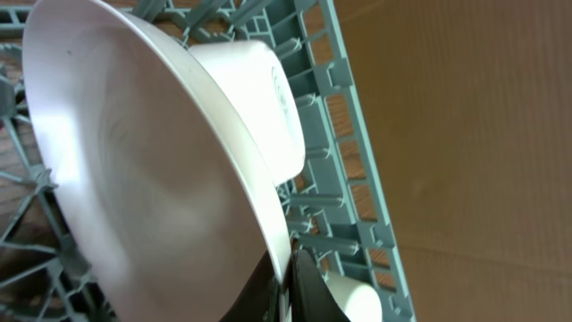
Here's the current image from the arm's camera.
farther item, the point at column 75, row 271 vs the point at column 433, row 13:
the point at column 433, row 13
which nearer the point at column 79, row 186 or the point at column 290, row 279:
the point at column 290, row 279
depth order the point at column 239, row 306 vs the point at column 521, row 164 - farther:
the point at column 521, row 164
the point at column 44, row 305 depth estimate:
184mm
3D distance between the point at column 75, row 271 and the point at column 79, row 186:
62mm
